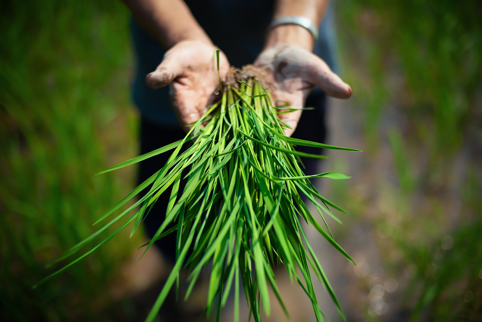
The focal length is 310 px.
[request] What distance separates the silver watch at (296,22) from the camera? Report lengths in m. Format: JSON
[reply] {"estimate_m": 0.440}
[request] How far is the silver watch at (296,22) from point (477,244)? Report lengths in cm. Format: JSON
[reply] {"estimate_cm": 49.7}
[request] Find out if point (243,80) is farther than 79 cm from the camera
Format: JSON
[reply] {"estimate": false}
